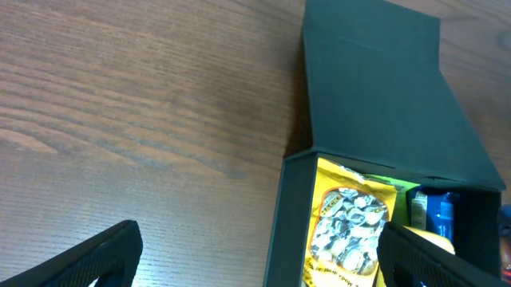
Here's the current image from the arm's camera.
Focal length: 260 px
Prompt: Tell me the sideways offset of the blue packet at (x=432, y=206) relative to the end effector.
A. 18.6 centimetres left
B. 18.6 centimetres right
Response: B.

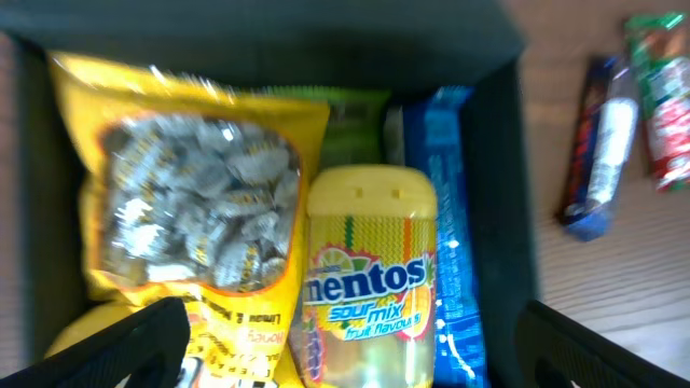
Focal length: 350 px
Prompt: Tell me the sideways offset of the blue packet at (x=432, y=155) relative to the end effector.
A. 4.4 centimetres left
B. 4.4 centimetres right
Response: B.

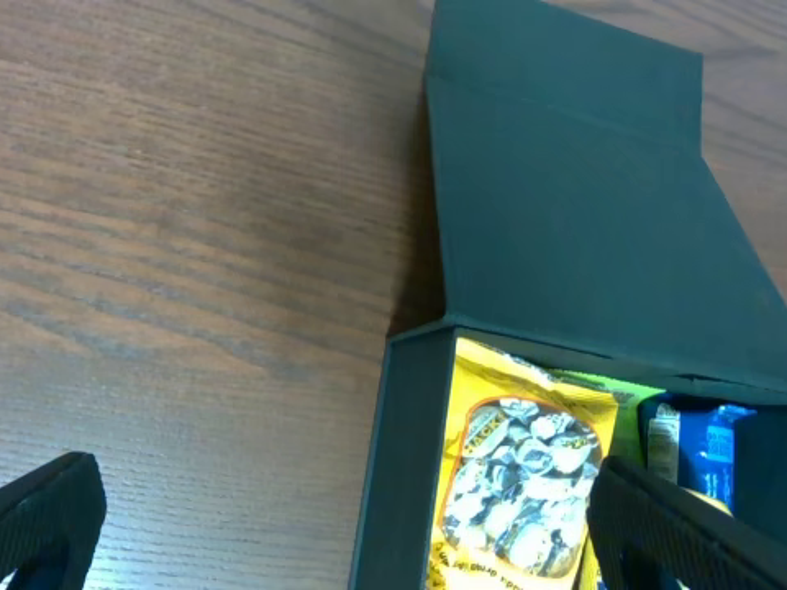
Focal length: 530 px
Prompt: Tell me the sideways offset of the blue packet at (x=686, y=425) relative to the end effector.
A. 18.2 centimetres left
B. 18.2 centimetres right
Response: B.

